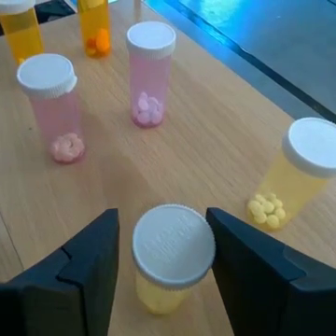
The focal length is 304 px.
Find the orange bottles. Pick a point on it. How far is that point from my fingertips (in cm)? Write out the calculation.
Where the fingertips would meet: at (168, 219), depth ≈ 10.9 cm
Orange bottles: at (24, 30), depth ≈ 19.9 cm
Forward = object depth − fingertip depth = 19.9 − 10.9 = 9.0 cm
Right of the fingertips ≈ -8.6 cm
Down from the fingertips ≈ -11.0 cm
Straight-line distance = √(forward² + right² + down²) = √(9.0² + (-8.6)² + (-11.0)²) = 16.6 cm
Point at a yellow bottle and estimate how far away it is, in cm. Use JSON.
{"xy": [172, 256], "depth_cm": 8.8}
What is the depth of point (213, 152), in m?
0.195
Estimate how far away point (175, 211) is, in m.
0.096
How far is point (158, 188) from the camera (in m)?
0.179
